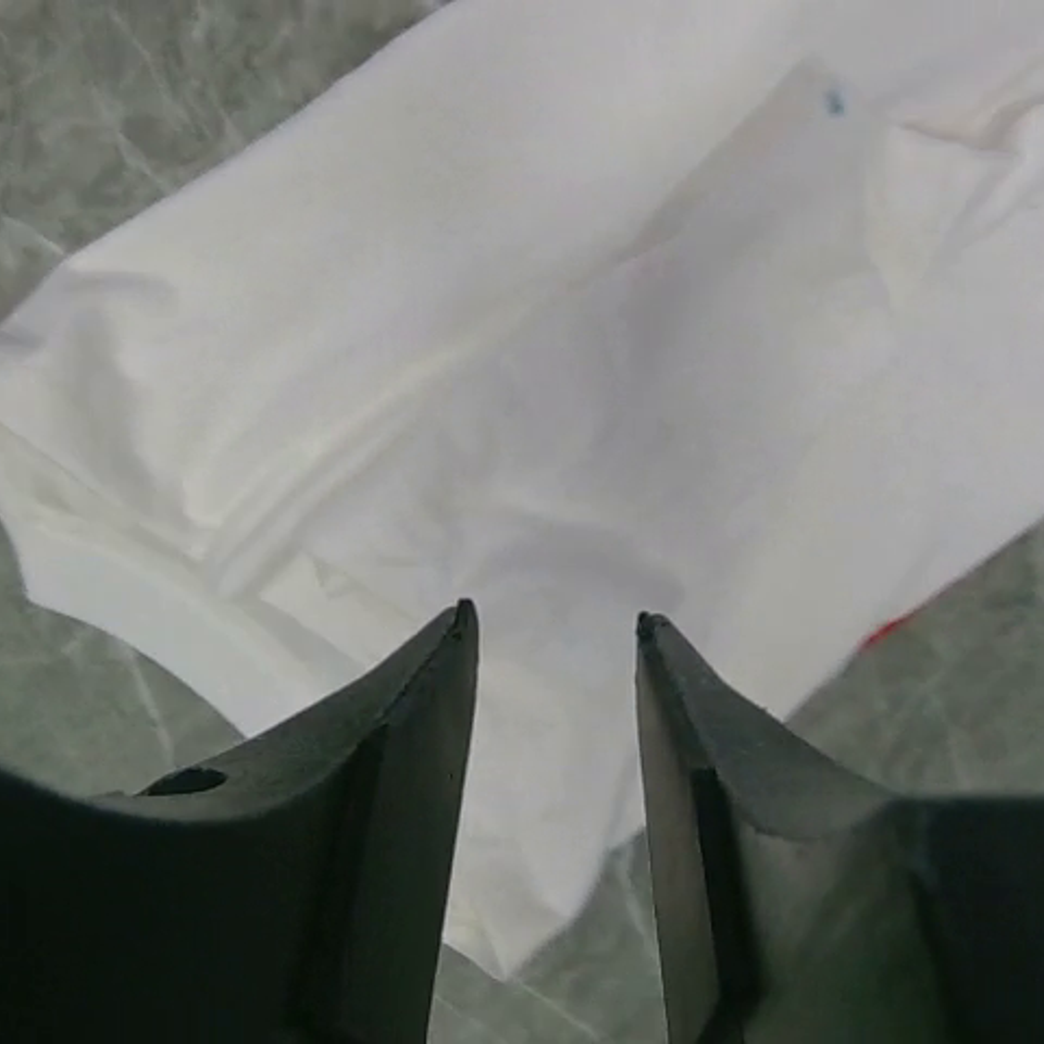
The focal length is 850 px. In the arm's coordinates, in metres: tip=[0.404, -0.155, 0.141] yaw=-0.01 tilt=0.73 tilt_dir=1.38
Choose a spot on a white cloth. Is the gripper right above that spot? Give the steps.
White cloth: at (614, 309)
Where the gripper would land: (511, 518)
Offset right in the image ≈ 0.032 m
Offset up in the image ≈ 0.066 m
Image right, in the arm's axes = (cos(yaw), sin(yaw)) = (cos(-0.01), sin(-0.01)) = (1.000, -0.010)
Image up, in the arm's axes = (-sin(yaw), cos(yaw)) = (0.010, 1.000)
Move = offset right * image right + offset up * image up = 0.032 * (1.000, -0.010) + 0.066 * (0.010, 1.000) = (0.033, 0.066) m
Target = tip + move = (0.404, -0.155) + (0.033, 0.066) = (0.437, -0.089) m
Distance to move = sqrt(0.033^2 + 0.066^2) = 0.074 m
Lined up (within 0.02 m)? 0.074 >= 0.02, so no
